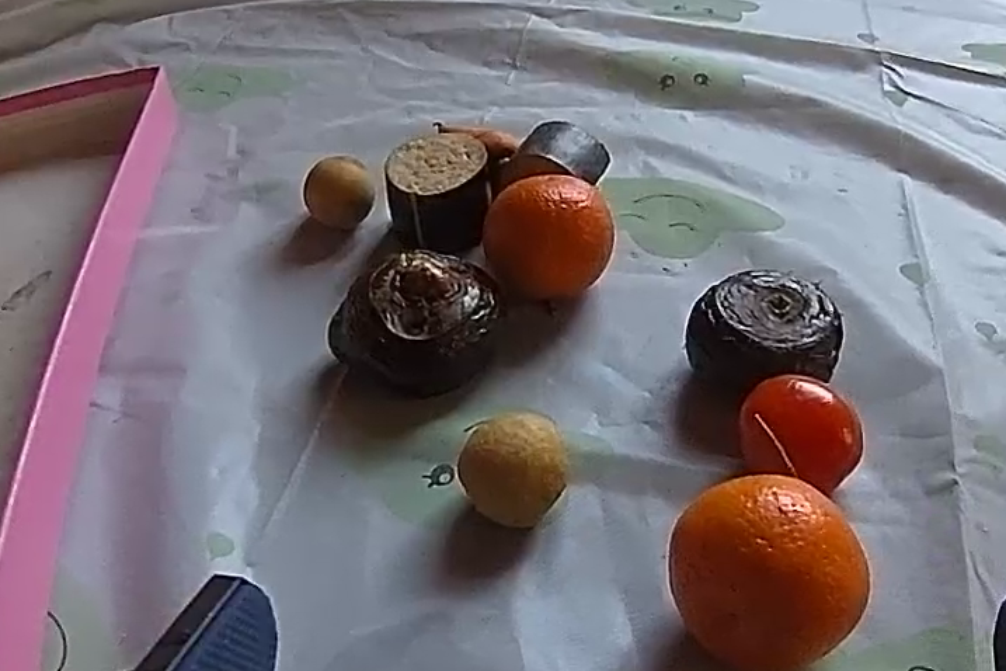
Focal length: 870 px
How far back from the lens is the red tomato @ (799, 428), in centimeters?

around 19.9 cm

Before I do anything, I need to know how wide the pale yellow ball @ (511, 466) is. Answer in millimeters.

around 25 mm

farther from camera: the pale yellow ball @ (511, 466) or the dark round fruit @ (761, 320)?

the dark round fruit

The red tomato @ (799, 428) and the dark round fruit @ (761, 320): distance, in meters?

around 0.037 m

